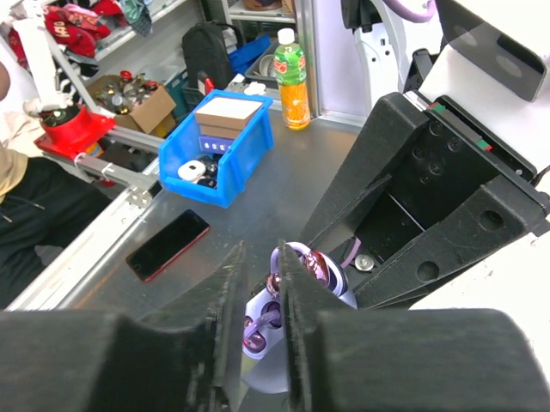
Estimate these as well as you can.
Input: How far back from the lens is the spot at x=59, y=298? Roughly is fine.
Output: 24 inches.
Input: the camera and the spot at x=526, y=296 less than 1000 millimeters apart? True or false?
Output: True.
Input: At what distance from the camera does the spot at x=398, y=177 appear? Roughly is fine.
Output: 7 inches.
